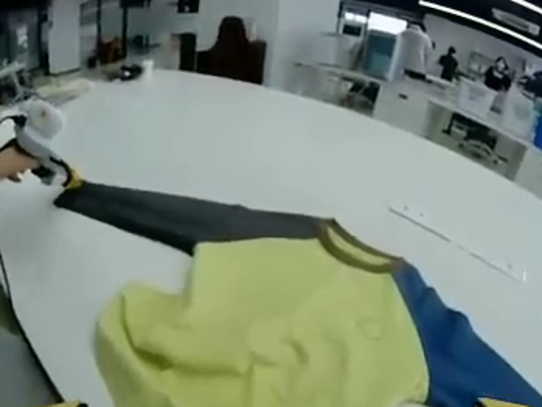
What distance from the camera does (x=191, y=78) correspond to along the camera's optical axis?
148.7 centimetres

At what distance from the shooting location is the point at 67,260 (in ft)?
1.274

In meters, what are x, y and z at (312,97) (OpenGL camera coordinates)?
(0.443, 1.177, -3.454)

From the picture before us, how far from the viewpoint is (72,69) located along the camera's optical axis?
17.257 feet

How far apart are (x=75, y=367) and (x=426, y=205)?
65.4 centimetres

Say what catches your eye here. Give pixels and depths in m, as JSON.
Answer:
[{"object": "long-sleeved shirt", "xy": [271, 356], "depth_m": 0.298}, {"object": "white tabletop", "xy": [255, 139], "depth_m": 0.809}]

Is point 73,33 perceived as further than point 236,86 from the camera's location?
Yes

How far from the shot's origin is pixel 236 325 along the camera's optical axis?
0.328 meters

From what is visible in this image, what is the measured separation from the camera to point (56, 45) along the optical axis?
485.3 cm

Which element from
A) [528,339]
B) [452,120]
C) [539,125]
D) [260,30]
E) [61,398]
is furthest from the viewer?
[452,120]

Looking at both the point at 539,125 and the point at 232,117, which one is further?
the point at 539,125

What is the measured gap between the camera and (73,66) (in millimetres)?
5254

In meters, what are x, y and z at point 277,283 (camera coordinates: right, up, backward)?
(0.007, -0.096, -0.389)

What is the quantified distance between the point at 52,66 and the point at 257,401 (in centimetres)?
696.4

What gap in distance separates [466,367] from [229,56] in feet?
8.145

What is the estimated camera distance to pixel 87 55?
5.354m

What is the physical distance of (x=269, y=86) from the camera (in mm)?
2914

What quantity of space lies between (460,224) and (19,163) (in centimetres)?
79.0
